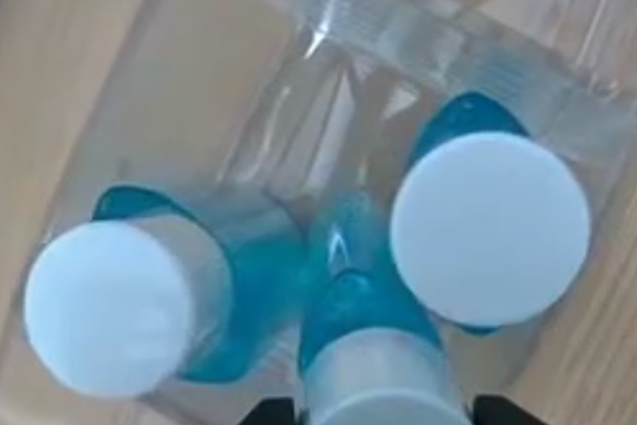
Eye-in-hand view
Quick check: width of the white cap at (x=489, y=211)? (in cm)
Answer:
2.0
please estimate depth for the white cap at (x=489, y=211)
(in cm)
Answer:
8.6
